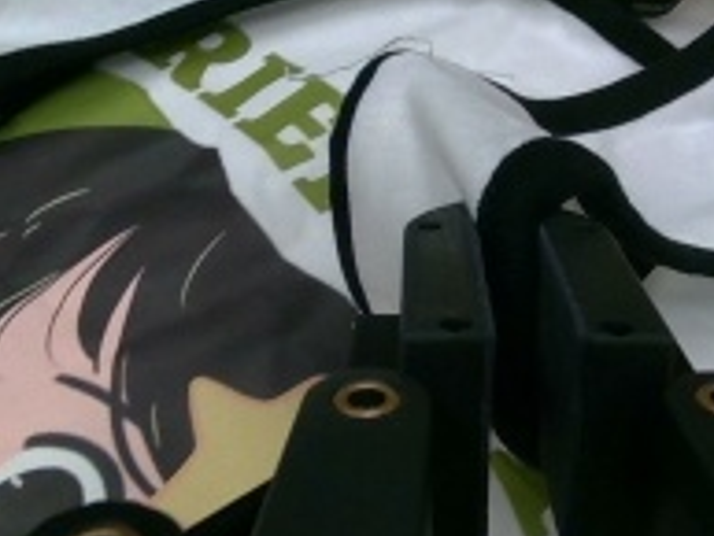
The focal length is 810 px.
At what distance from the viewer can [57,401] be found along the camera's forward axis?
0.150 metres

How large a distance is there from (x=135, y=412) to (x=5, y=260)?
44 millimetres

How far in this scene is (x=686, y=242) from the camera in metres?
0.166

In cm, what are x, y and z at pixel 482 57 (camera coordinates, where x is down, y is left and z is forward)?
(-5.3, -3.2, 19.6)

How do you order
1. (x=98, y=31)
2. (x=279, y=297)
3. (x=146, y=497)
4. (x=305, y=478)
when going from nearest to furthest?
(x=305, y=478), (x=146, y=497), (x=279, y=297), (x=98, y=31)

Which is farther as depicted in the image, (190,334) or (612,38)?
(612,38)

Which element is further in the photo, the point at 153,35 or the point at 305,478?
the point at 153,35

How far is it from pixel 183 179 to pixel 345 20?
6.2cm

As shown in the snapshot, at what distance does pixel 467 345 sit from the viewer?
0.075 meters

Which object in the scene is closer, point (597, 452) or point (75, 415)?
point (597, 452)

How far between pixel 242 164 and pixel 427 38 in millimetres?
59

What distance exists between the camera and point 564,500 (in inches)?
3.16

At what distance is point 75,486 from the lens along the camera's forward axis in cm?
14.2

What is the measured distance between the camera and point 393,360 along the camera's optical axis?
85 millimetres

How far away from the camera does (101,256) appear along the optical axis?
0.544 ft

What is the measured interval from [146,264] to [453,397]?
0.338 feet

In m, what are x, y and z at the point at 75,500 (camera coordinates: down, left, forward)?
(0.039, 0.046, 0.140)

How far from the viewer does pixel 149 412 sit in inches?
5.84

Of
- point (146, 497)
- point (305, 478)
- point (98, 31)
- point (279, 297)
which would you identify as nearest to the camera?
point (305, 478)

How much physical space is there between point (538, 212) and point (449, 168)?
2.3 cm

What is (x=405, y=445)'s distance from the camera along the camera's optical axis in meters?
0.066

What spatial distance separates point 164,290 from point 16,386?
3.1 cm

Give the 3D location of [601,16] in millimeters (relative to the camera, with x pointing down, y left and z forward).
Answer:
(-66, -64, 203)
